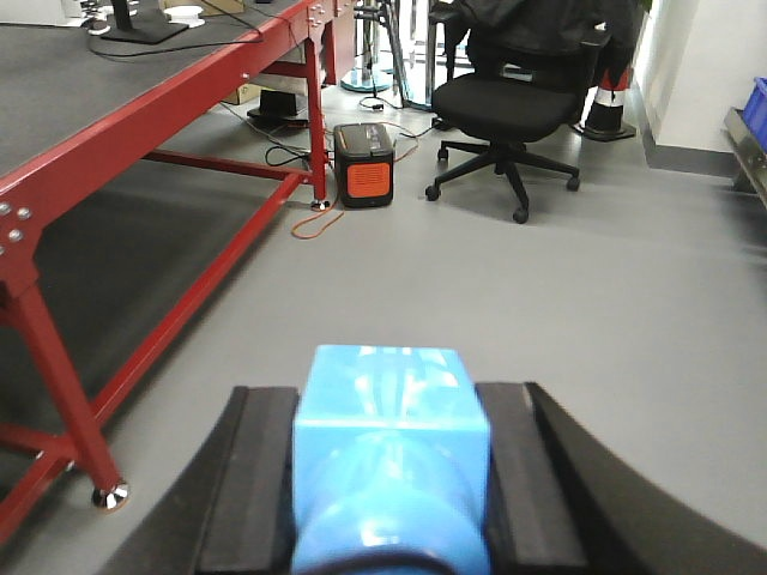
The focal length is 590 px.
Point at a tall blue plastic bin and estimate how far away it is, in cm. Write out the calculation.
Pixel: (392, 428)
Endpoints: (294, 460), (488, 460)
Size in pixels = 488 − 294 = 194 px
Physical size ≈ 3.0 cm
Depth = focal length × physical size ÷ size in pixels = 590 × 3.0 ÷ 194 = 9.1 cm
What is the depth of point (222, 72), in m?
1.465
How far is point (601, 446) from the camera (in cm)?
9.5
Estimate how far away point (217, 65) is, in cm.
143.6
